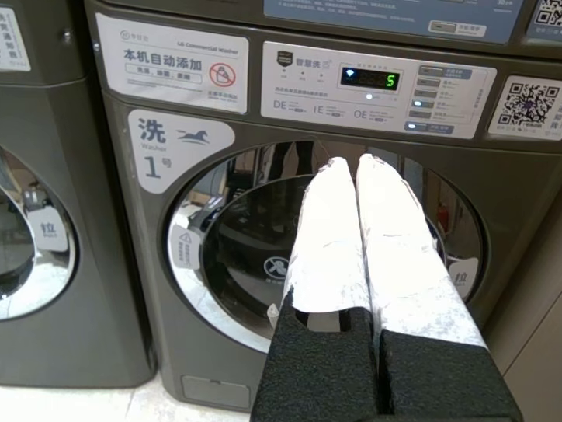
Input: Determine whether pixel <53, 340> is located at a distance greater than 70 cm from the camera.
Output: Yes
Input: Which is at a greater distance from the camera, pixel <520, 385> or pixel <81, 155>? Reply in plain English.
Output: Between pixel <520, 385> and pixel <81, 155>, the greater distance from the camera belongs to pixel <520, 385>.
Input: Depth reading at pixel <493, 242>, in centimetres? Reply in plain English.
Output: Seen from the camera, pixel <493, 242> lies at a depth of 80.2 cm.
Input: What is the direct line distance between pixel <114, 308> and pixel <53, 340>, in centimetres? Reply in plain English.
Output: The straight-line distance between pixel <114, 308> and pixel <53, 340> is 18.5 cm.
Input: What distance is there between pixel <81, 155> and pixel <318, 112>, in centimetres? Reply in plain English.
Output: Pixel <81, 155> and pixel <318, 112> sit about 38.6 cm from each other.
